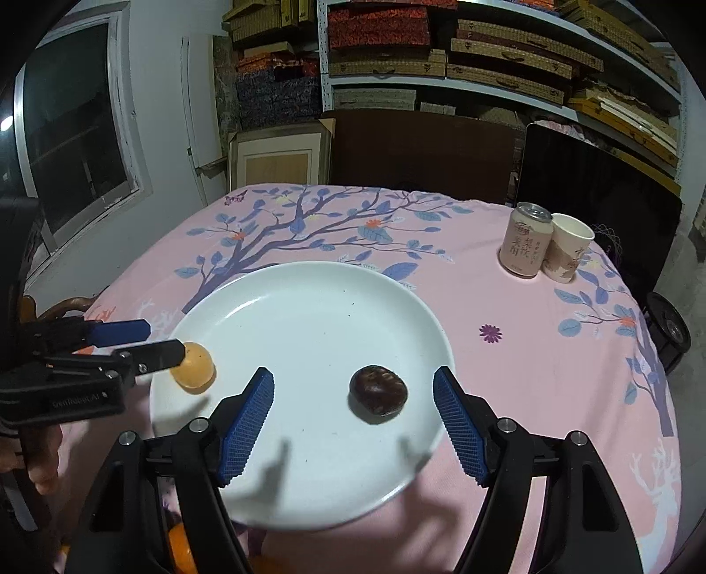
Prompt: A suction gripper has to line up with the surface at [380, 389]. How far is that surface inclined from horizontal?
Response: 4°

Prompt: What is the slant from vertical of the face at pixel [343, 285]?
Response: 50°

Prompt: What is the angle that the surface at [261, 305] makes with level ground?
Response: 20°

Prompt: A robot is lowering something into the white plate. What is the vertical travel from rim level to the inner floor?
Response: 1.2 inches

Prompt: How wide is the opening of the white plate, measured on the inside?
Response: 9.7 inches

